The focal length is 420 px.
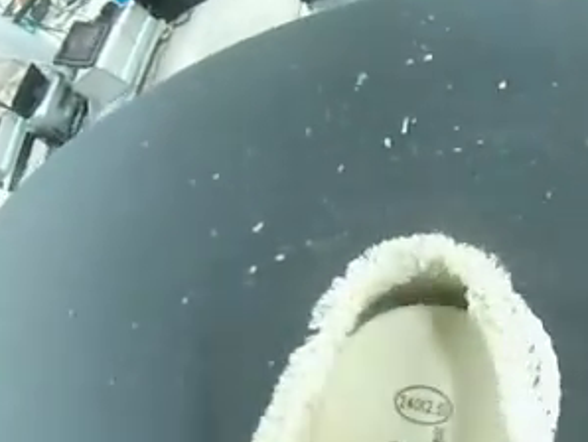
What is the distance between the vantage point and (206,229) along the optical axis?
20.6 cm

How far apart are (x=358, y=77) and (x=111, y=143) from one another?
0.647 feet

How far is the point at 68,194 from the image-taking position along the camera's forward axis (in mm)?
314

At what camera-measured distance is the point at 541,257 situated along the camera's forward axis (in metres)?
0.124

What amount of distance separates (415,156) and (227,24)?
1750 millimetres

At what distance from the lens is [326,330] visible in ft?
0.341

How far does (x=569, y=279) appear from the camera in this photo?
117mm

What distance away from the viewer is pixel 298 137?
19.4 cm

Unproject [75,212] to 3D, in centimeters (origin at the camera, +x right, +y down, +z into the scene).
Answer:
(-17.1, -1.8, 29.5)

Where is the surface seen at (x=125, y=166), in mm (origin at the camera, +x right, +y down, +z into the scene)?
(-117, -42, 270)

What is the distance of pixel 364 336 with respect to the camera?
11.2 cm

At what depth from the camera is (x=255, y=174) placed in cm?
20.0

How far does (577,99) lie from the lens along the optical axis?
13.6cm

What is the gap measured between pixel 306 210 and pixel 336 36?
0.101 metres

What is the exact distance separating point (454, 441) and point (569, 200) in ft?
0.307

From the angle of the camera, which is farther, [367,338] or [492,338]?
[367,338]

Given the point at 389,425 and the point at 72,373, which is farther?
the point at 72,373

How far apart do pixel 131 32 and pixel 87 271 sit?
1835 mm

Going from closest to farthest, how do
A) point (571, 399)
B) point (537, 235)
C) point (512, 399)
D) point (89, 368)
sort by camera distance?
1. point (512, 399)
2. point (571, 399)
3. point (537, 235)
4. point (89, 368)

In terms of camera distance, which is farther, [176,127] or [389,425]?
[176,127]

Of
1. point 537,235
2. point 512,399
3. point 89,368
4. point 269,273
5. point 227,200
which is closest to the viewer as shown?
point 512,399

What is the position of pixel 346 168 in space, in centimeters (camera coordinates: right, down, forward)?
(2.1, -2.2, 17.5)

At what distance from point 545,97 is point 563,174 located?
37 mm
